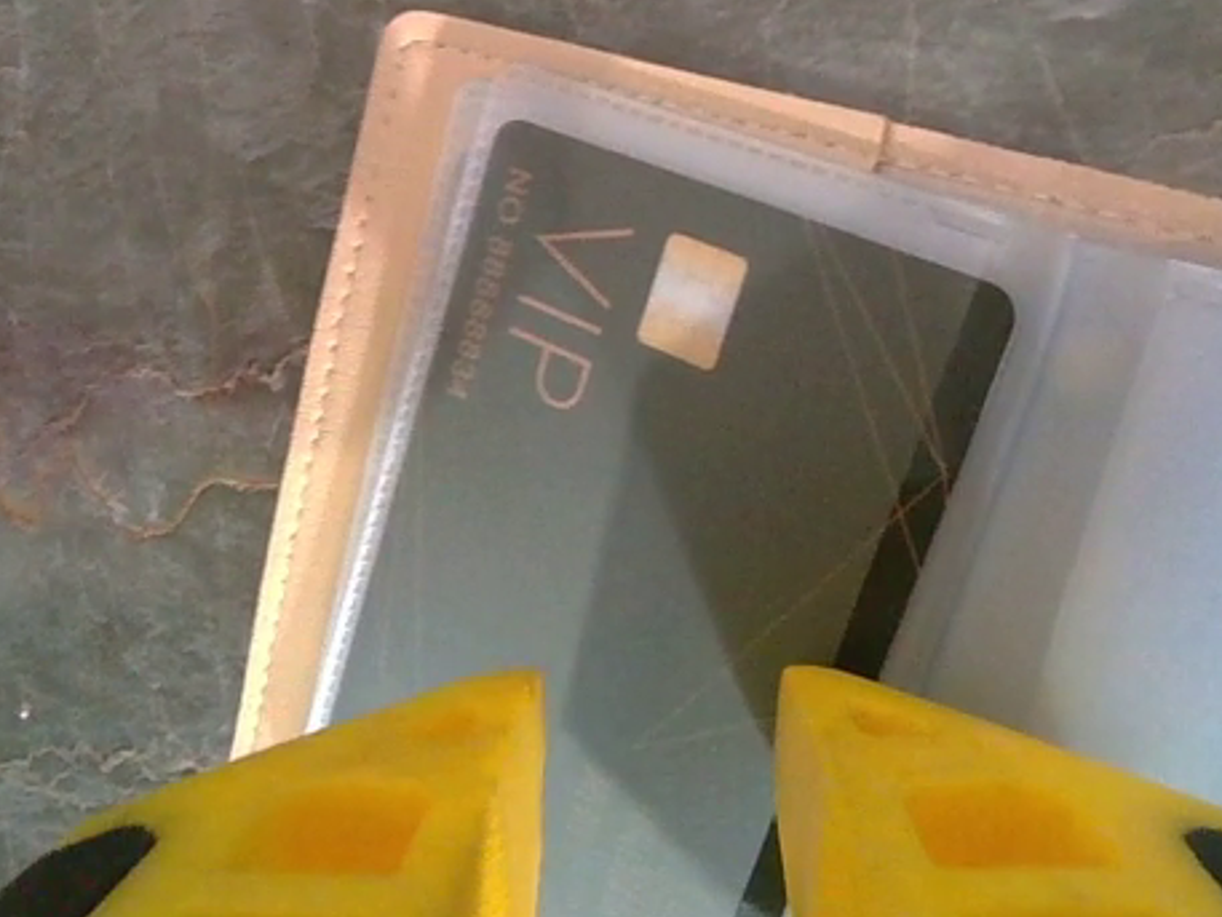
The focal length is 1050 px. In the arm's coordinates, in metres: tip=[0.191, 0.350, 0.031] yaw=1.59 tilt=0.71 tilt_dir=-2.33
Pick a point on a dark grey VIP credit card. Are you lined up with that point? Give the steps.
Dark grey VIP credit card: at (680, 415)
Spot straight below the gripper: (706, 695)
Offset right in the image ≈ -0.002 m
Offset up in the image ≈ 0.027 m
Image right, in the arm's axes = (cos(yaw), sin(yaw)) = (cos(1.59), sin(1.59)) = (-0.019, 1.000)
Image up, in the arm's axes = (-sin(yaw), cos(yaw)) = (-1.000, -0.019)
Move = offset right × image right + offset up × image up = -0.002 × (-0.019, 1.000) + 0.027 × (-1.000, -0.019) = (-0.027, -0.003) m
Target = tip + move = (0.191, 0.350) + (-0.027, -0.003) = (0.164, 0.347) m
Distance to move = √((-0.027)² + (-0.003)²) = 0.027 m
Lined up (within 0.02 m)? 0.027 ≥ 0.02, so no
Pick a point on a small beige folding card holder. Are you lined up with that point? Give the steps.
Small beige folding card holder: at (327, 469)
Spot straight below the gripper: (706, 695)
Offset right in the image ≈ -0.056 m
Offset up in the image ≈ 0.018 m
Image right, in the arm's axes = (cos(yaw), sin(yaw)) = (cos(1.59), sin(1.59)) = (-0.019, 1.000)
Image up, in the arm's axes = (-sin(yaw), cos(yaw)) = (-1.000, -0.019)
Move = offset right × image right + offset up × image up = -0.056 × (-0.019, 1.000) + 0.018 × (-1.000, -0.019) = (-0.017, -0.056) m
Target = tip + move = (0.191, 0.350) + (-0.017, -0.056) = (0.174, 0.294) m
Distance to move = √((-0.017)² + (-0.056)²) = 0.059 m
Lined up (within 0.02 m)? 0.059 ≥ 0.02, so no
